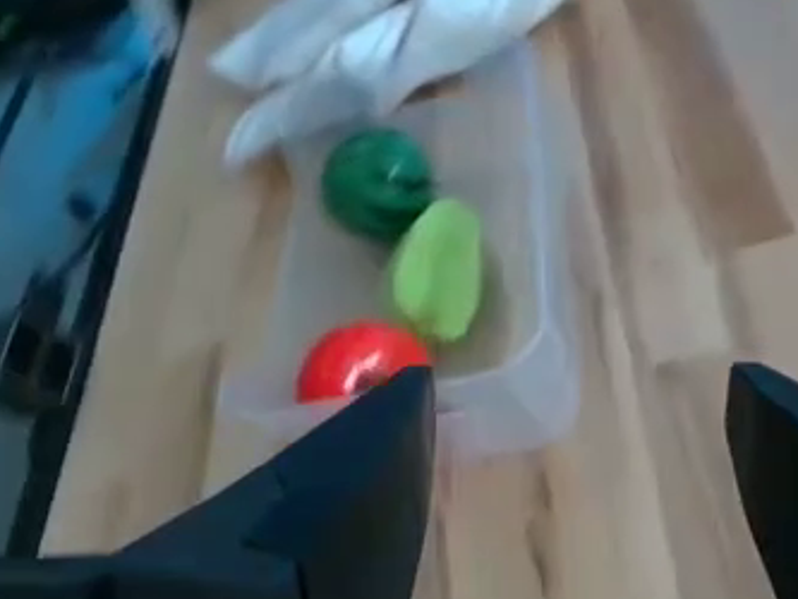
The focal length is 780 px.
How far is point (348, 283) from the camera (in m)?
0.430
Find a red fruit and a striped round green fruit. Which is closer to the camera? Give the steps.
Red fruit: at (363, 353), depth ≈ 33.2 cm
Striped round green fruit: at (377, 176), depth ≈ 39.5 cm
Comparison: 33.2 < 39.5
Closer: red fruit
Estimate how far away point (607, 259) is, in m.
0.387
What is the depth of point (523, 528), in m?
0.322
